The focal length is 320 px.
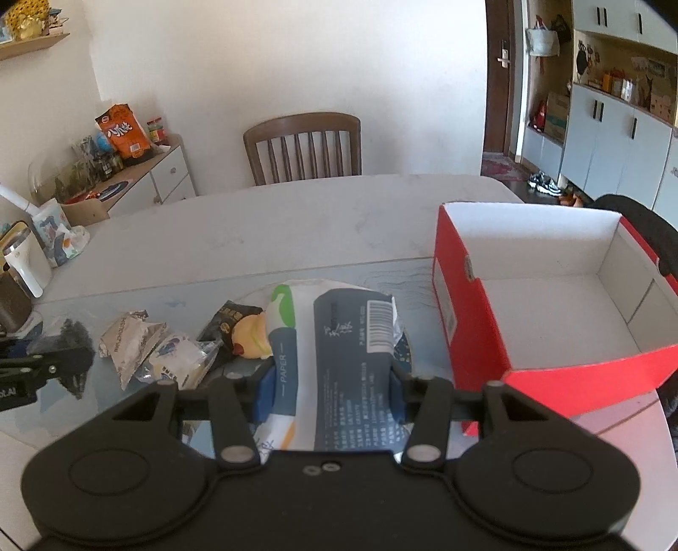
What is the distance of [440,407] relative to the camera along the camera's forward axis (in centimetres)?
7.7

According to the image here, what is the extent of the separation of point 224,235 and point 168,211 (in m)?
0.24

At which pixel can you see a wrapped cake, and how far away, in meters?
[178,358], 0.272 meters

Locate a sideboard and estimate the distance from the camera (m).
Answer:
(140, 182), 0.846 m

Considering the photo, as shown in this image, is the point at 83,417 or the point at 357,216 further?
the point at 357,216

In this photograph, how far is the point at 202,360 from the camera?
28.1 centimetres

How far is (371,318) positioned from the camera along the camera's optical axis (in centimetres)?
14.3

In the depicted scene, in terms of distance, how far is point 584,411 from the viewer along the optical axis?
0.711 feet

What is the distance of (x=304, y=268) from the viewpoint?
43.3 cm

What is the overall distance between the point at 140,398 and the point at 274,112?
4.148ft

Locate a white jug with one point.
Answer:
[26,267]

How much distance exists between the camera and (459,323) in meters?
0.27

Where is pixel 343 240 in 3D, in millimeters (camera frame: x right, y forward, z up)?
(15, 471, 74)

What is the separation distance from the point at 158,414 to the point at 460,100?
4.578 feet

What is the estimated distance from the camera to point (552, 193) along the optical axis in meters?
2.04

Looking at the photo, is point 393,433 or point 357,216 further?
point 357,216

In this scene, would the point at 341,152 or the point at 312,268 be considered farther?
the point at 341,152

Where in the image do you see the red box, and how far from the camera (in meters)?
(475, 322), 0.227 meters

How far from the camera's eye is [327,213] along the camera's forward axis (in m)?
0.54

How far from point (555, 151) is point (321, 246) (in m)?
2.65

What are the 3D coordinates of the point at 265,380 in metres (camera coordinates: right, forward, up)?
(-0.026, 0.113, -0.034)
